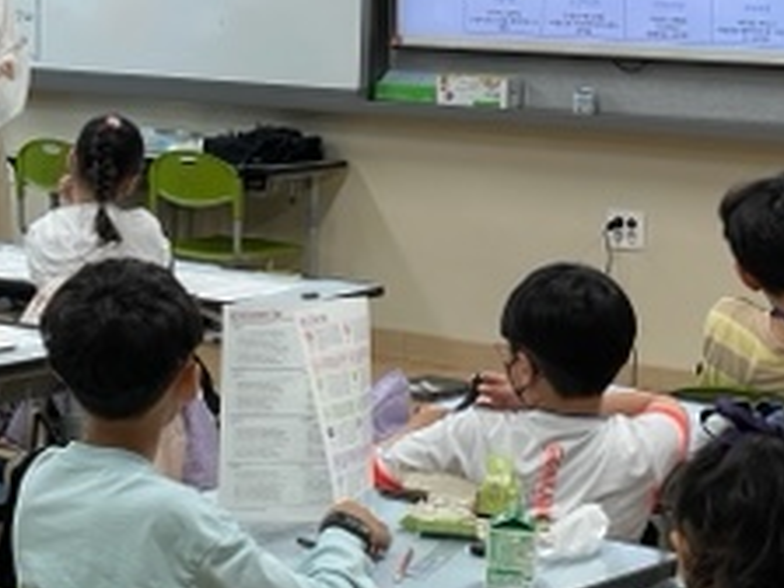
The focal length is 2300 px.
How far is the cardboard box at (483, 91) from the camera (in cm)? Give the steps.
Edges: (436, 88), (521, 93)
True size: about 30.1 cm
Size in pixels = sqrt((521 - 436)^2 + (93 - 88)^2) = 85 px
Distance = focal length * true size / size in pixels = 2300 * 30.1 / 85 = 814.5 cm
